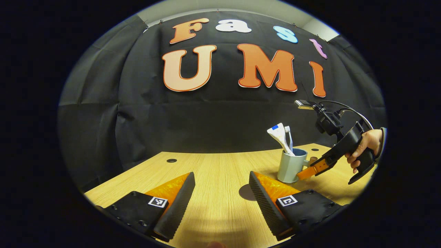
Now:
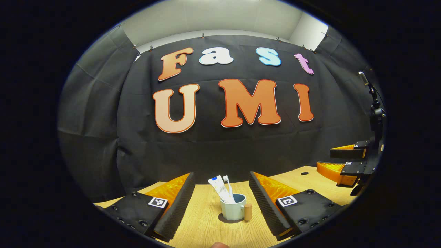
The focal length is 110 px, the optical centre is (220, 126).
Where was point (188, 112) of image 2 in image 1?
[203, 70]
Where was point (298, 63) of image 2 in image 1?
[313, 46]
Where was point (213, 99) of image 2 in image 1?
[231, 60]
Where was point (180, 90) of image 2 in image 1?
[195, 50]
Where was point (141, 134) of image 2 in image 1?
[145, 96]
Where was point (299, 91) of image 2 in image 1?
[314, 68]
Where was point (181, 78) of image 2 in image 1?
[195, 41]
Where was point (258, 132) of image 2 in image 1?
[275, 97]
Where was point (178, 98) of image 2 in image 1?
[191, 57]
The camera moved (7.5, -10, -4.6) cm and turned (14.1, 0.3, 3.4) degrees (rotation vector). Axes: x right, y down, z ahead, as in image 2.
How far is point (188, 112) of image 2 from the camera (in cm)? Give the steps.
Match in image 1: (203, 70)
Lens distortion: too large to triangulate
Estimated depth ≈ 61.8 cm
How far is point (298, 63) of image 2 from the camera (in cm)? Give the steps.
Match in image 1: (313, 46)
Lens distortion: too large to triangulate
Estimated depth ≈ 65.2 cm
